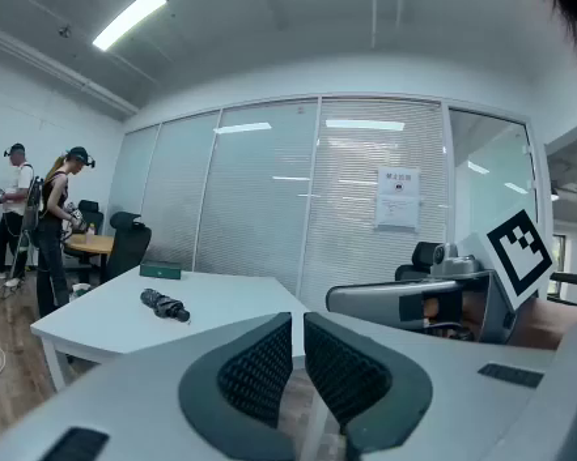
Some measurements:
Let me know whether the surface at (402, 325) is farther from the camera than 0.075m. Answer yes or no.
Yes.
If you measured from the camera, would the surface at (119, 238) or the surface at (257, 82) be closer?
The surface at (119, 238).
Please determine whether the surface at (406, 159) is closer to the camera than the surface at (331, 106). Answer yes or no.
Yes.
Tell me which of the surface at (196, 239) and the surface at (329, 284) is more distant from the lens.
The surface at (196, 239).
